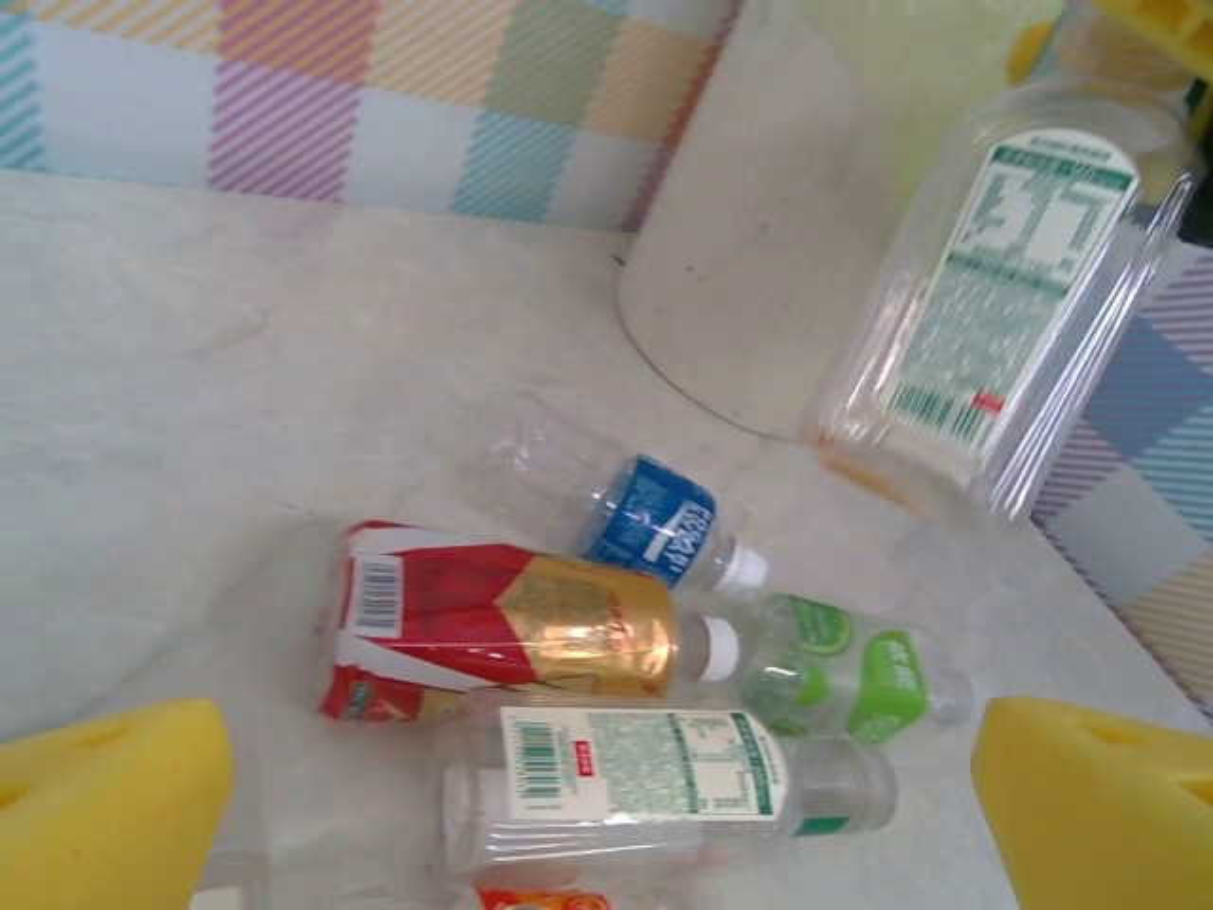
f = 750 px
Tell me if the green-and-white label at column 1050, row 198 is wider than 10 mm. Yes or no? yes
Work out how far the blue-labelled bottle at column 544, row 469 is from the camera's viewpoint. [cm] approximately 42.1 cm
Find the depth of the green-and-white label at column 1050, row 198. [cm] approximately 16.8 cm
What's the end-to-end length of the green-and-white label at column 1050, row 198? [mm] approximately 76 mm
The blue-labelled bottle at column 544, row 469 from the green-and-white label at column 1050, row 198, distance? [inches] approximately 11.6 in
